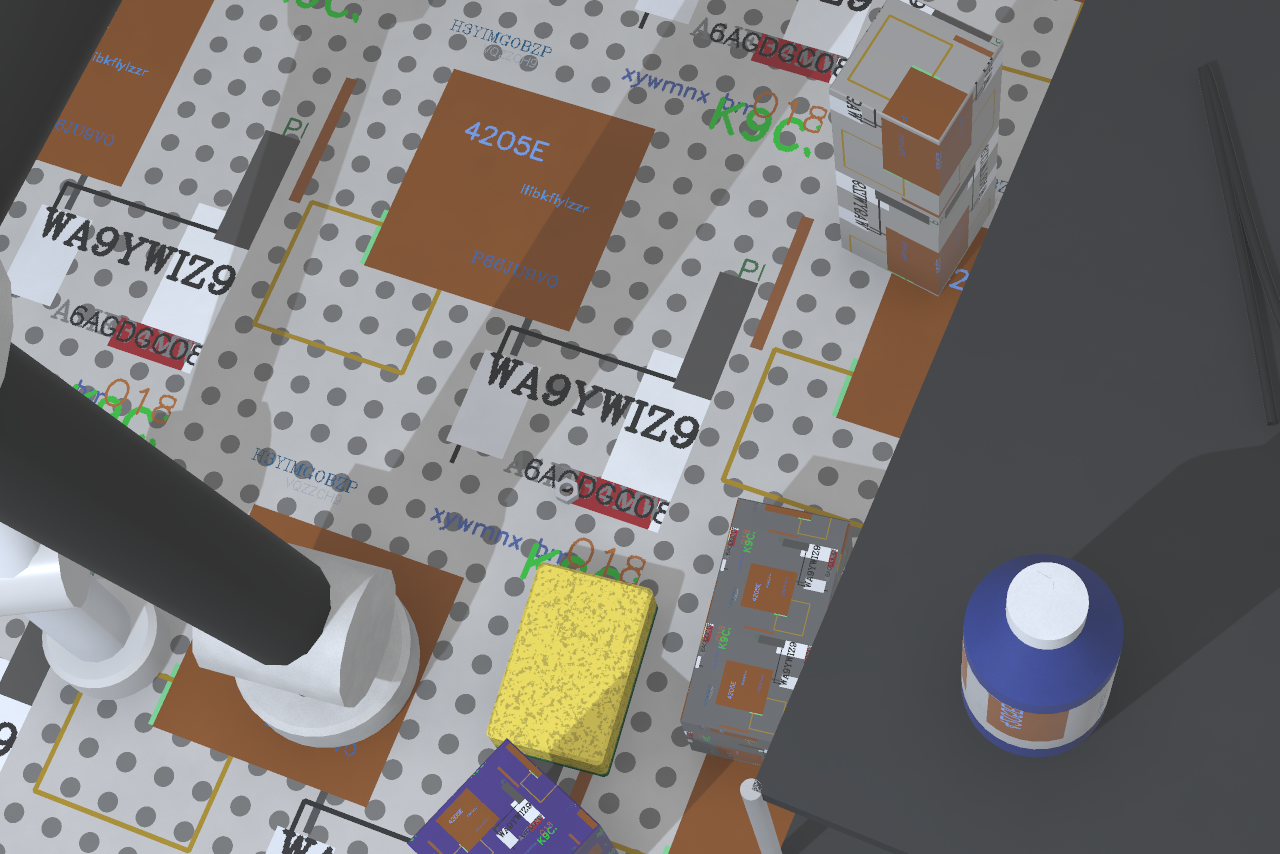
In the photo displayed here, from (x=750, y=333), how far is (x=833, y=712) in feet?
1.540

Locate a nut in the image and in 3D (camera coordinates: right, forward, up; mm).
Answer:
[567, 484], at (-43, 1425, -34)

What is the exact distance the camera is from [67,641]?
4.415 ft

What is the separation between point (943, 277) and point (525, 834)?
430mm

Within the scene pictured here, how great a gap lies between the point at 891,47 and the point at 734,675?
345mm

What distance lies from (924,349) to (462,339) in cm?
27.9

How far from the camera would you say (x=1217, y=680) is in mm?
1002

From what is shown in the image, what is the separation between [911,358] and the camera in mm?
1433

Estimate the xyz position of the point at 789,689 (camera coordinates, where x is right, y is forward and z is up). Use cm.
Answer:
(8.0, 129.8, -14.1)

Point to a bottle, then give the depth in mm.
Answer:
(1039, 654), 905 mm

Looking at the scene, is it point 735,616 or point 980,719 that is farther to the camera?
point 735,616

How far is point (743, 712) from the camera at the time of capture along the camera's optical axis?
4.254 ft

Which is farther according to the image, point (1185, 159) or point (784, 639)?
point (784, 639)

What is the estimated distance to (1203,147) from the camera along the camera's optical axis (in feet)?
3.568

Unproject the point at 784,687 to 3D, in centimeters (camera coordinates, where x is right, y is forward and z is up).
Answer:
(7.8, 129.9, -14.0)

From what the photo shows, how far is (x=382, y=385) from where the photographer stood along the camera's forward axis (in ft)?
4.808

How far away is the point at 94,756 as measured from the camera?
4.602ft

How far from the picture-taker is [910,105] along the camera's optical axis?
126.8cm

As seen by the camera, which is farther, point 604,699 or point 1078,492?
point 604,699
